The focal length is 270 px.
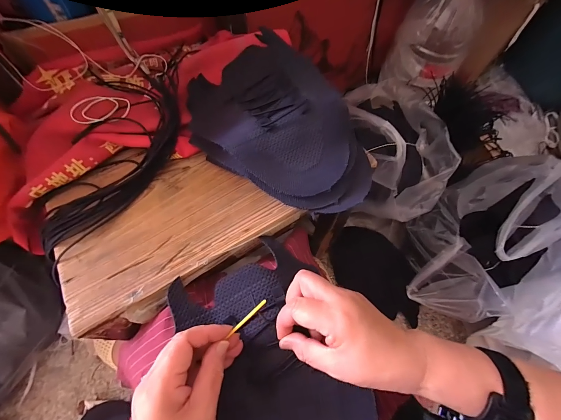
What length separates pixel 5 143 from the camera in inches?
13.93

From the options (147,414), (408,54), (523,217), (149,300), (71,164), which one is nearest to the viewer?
(147,414)

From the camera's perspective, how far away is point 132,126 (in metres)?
0.373

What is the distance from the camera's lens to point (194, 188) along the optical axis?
14.62 inches

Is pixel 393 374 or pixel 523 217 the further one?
pixel 523 217

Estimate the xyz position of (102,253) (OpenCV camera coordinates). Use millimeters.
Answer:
(-219, 53, 335)

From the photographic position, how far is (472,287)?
594mm

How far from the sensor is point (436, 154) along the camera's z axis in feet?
2.201

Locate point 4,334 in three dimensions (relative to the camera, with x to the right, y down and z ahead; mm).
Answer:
(-588, 265, 581)

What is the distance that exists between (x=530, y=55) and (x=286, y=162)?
1157 mm

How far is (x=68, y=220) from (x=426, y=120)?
726mm

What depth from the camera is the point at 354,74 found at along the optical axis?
0.866 m

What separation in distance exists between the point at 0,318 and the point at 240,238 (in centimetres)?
62.3

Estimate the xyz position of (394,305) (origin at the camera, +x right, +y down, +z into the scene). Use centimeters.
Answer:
(31.5, 26.6, 75.5)

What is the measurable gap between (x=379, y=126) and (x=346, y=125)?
13.1 cm

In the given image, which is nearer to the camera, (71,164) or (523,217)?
(71,164)

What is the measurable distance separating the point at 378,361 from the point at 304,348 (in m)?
0.068

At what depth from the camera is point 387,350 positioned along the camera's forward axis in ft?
0.762

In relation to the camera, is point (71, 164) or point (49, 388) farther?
point (49, 388)

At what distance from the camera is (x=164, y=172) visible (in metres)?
0.379

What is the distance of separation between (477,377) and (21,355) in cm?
84.9

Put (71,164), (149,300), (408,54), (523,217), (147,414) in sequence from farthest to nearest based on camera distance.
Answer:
(408,54), (523,217), (71,164), (149,300), (147,414)

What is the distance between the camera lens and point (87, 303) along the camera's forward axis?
1.008ft
